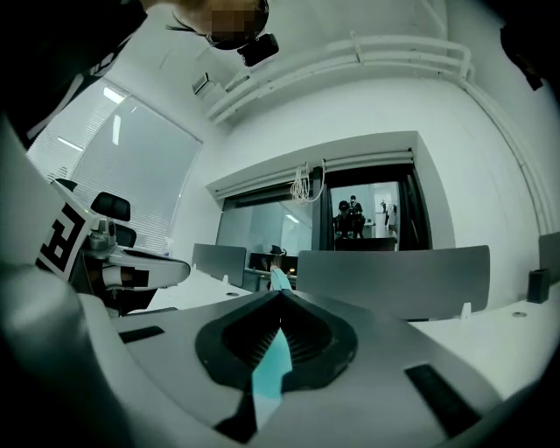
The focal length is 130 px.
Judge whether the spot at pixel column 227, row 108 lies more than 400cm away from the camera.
no
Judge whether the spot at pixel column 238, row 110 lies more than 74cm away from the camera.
yes
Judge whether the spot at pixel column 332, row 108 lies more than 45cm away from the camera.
yes
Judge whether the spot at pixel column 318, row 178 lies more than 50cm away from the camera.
yes
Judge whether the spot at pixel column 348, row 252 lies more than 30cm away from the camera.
yes
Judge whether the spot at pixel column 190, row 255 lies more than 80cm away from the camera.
yes
